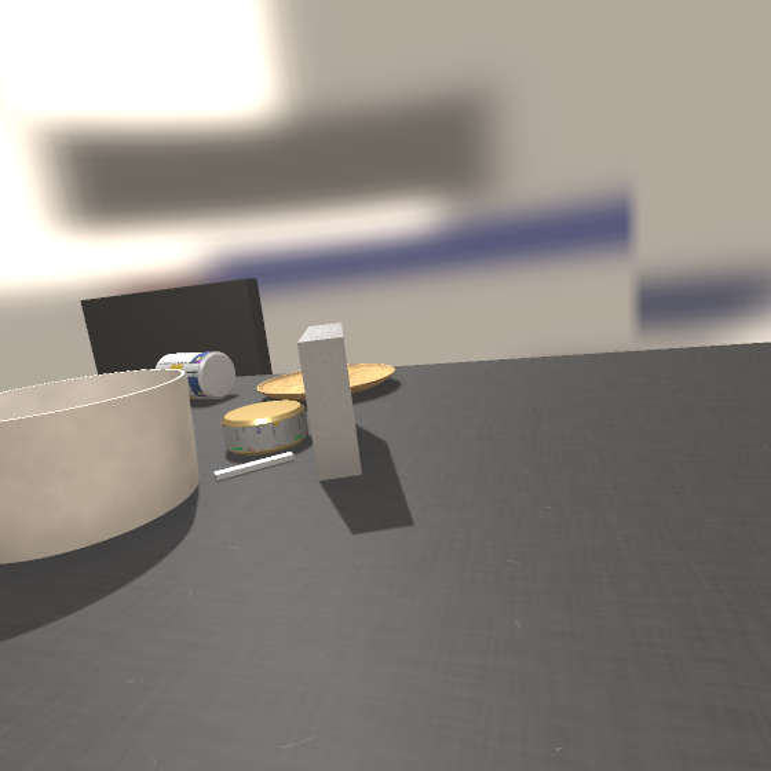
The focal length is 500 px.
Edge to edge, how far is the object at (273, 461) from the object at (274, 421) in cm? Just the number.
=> 2.3
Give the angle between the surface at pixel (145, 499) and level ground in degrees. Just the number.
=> 85
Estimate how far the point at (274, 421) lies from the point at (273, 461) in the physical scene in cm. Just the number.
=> 4.5
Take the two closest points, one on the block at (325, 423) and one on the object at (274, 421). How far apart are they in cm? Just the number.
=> 1.4
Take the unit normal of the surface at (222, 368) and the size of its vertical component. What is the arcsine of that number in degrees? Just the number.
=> 0
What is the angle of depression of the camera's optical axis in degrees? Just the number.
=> 12
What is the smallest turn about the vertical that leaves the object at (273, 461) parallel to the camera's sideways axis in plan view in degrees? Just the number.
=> 28
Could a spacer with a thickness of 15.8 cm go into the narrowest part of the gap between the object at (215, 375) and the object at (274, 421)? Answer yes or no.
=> Yes
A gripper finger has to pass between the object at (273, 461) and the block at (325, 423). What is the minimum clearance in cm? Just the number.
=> 2.4
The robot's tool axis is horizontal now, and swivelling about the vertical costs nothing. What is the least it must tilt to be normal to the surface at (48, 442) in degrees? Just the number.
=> 2
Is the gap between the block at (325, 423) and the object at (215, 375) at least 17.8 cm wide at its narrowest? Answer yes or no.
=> Yes
